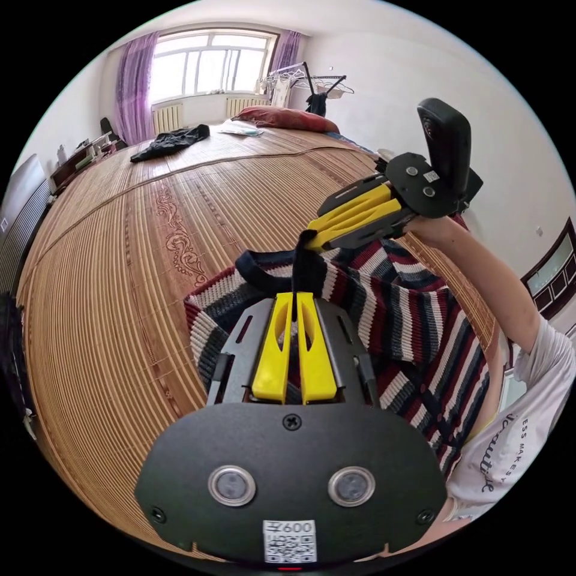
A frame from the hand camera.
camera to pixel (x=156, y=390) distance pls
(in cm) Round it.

Approximately 21cm.

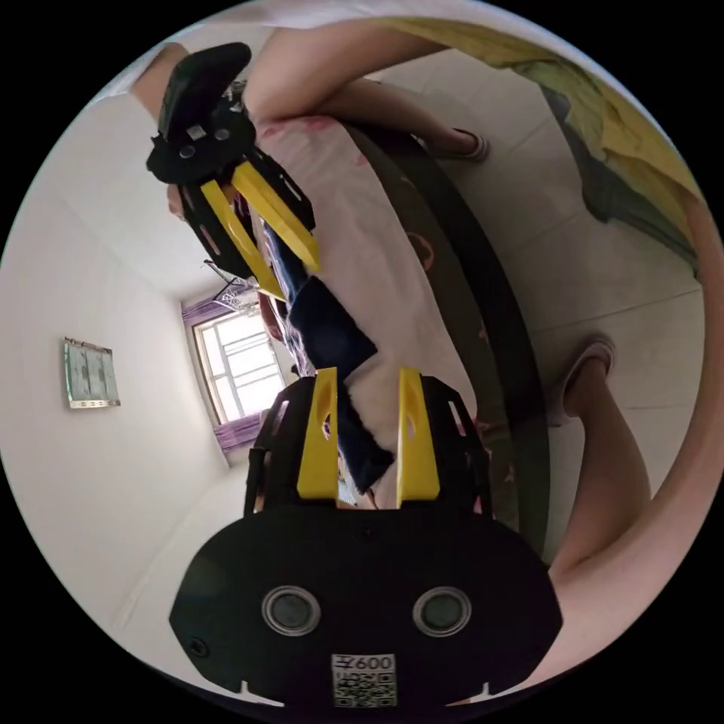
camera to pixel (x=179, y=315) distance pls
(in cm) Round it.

Approximately 487cm.

